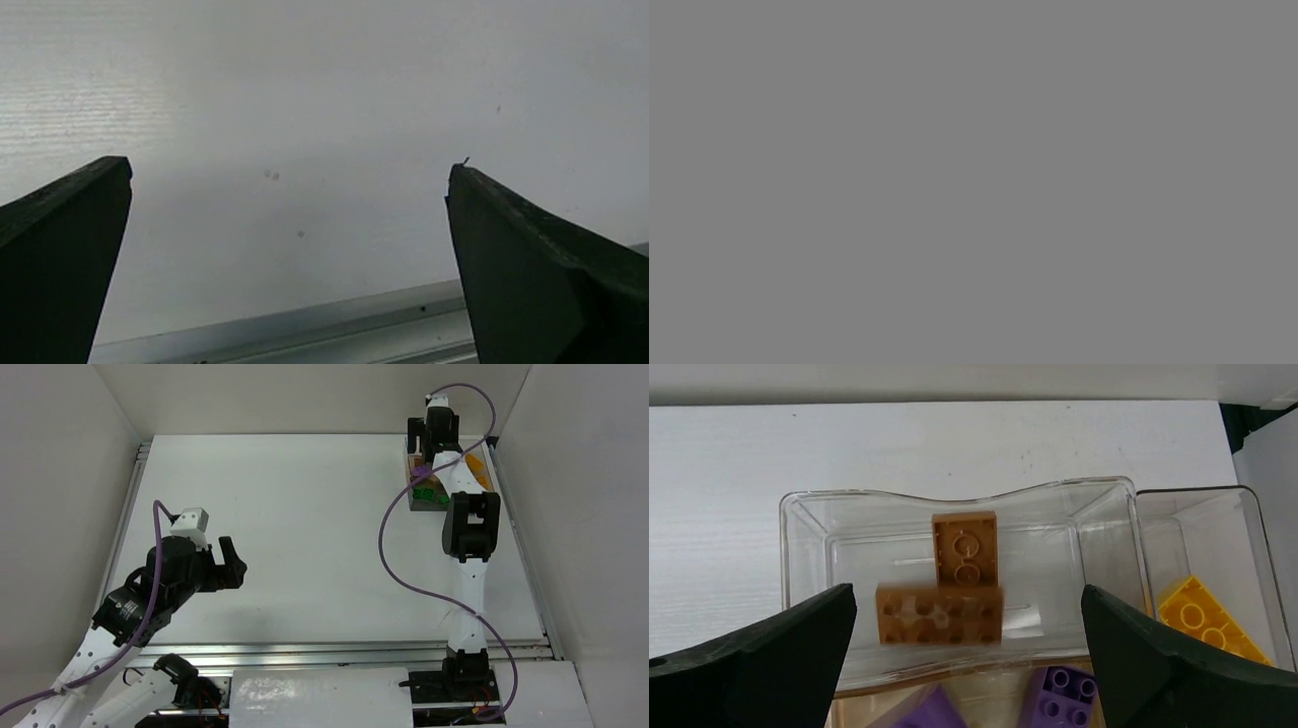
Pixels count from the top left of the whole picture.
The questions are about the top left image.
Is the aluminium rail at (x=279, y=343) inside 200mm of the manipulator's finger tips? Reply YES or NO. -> NO
